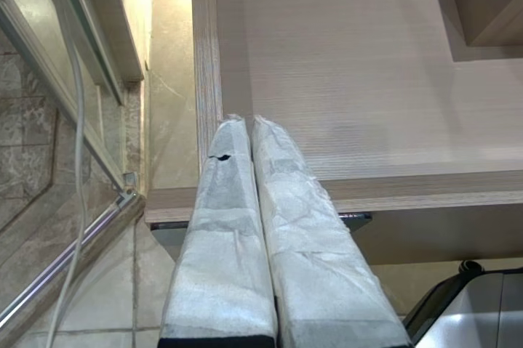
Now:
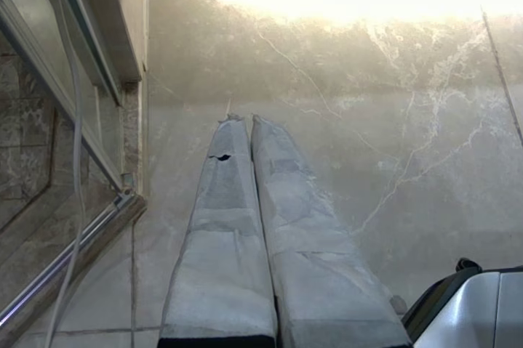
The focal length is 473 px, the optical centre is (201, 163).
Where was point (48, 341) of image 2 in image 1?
[49, 340]
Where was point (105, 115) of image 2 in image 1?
[107, 115]
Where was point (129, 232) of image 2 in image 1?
[131, 232]
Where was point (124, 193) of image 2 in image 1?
[125, 193]
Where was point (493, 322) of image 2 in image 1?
[496, 323]
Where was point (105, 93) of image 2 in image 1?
[107, 92]
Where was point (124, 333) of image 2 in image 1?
[126, 332]
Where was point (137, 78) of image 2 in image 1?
[139, 77]
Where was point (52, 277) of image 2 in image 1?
[53, 276]
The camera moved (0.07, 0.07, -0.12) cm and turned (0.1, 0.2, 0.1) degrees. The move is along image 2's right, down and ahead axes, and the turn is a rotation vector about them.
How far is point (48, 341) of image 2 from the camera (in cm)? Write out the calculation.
In image 1: (49, 340)
Lens distortion: small
Without the rotation = (49, 340) rotated by (-0.1, -0.2, -0.1) degrees = (47, 341)
Shift in x = 47 − 48 = -1 px, too small to triangulate
Estimated depth ≈ 61.5 cm
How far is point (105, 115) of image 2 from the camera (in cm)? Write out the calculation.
In image 1: (107, 115)
Lens distortion: small
Without the rotation = (107, 115) rotated by (-0.1, -0.2, -0.1) degrees = (105, 116)
Shift in y = 116 − 115 = 1 px, too small to triangulate
Estimated depth ≈ 63.2 cm
